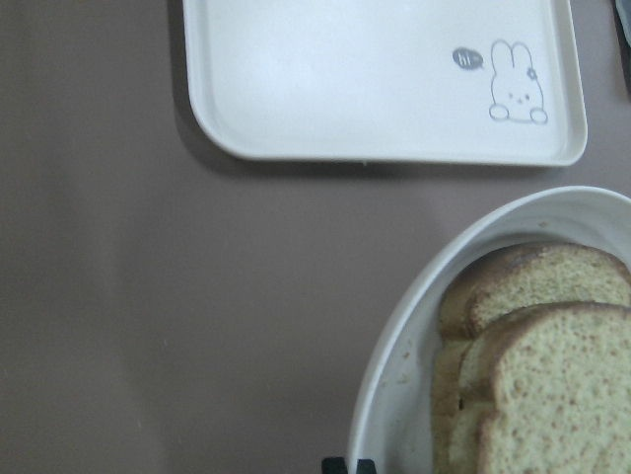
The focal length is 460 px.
Between pixel (382, 18) and pixel (60, 303), which is at greater depth?
A. pixel (382, 18)
B. pixel (60, 303)
A.
Need depth of pixel (491, 429) from the camera.
A. 0.8 in
B. 2.9 in
C. 5.6 in
D. 1.5 in
C.
distance from camera to pixel (240, 126)?
A. 23.2 in
B. 10.8 in
C. 5.1 in
D. 49.5 in
B.
Tell me: pixel (467, 197) or pixel (226, 128), which is nearer the camera?
A. pixel (467, 197)
B. pixel (226, 128)
B.
What's the distance between pixel (382, 18) and pixel (226, 128)?
A. 3.3 in
B. 10.0 in
C. 1.9 in
D. 5.7 in
D.
